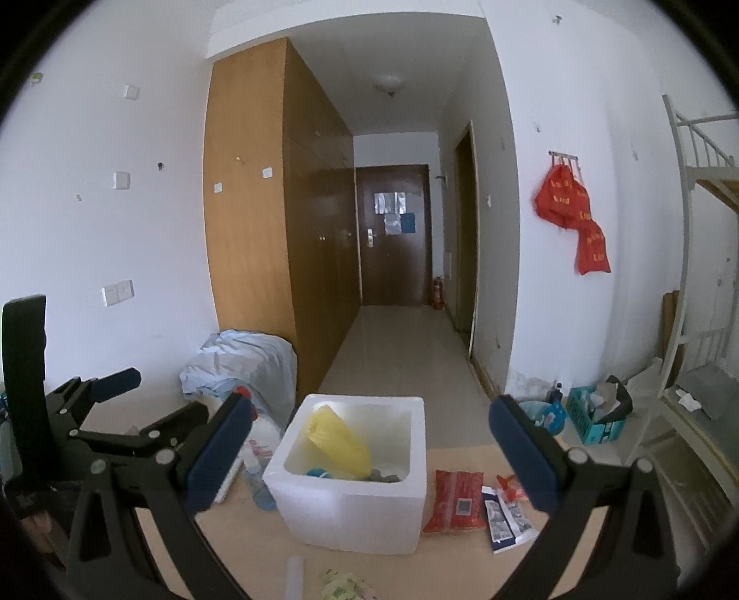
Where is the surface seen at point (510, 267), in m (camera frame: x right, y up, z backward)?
(0.793, 0.263, -1.449)

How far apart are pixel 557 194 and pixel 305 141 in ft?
5.40

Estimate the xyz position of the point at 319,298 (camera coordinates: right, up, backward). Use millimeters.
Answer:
(-391, 120, -2165)

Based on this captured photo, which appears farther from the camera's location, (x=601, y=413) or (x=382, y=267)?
(x=382, y=267)

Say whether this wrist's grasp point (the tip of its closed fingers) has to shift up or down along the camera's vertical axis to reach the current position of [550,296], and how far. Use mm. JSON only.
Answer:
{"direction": "up", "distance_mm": 132}

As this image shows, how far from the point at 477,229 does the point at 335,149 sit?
5.370 feet

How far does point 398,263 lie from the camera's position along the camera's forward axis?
3.96 m

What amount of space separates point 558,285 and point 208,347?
2.09 meters

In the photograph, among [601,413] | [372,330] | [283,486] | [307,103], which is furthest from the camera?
[372,330]

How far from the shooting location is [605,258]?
113.6 centimetres

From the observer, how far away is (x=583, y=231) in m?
1.16

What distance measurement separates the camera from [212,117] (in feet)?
4.32

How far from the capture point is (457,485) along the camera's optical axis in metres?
0.36

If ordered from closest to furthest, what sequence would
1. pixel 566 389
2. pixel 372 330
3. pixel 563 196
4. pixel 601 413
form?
pixel 563 196 → pixel 601 413 → pixel 566 389 → pixel 372 330

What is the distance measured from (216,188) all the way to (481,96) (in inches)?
73.97

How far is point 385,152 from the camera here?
3514 mm

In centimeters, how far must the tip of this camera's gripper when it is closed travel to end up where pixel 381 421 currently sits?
29.3

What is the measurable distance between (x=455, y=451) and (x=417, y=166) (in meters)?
3.85

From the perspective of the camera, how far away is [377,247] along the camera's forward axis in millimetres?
3928

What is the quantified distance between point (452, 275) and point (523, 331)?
6.143 ft

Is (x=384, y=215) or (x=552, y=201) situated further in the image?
(x=384, y=215)

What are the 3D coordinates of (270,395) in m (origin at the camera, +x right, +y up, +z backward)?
(-0.532, -0.437, -1.406)

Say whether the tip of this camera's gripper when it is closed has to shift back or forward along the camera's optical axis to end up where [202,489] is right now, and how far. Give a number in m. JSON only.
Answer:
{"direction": "back", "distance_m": 0.068}

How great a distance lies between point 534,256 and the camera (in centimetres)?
128.7

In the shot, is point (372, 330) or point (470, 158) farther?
point (372, 330)

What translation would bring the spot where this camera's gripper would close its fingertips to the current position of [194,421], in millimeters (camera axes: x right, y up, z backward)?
(-111, -31, -14)

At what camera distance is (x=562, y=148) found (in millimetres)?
1079
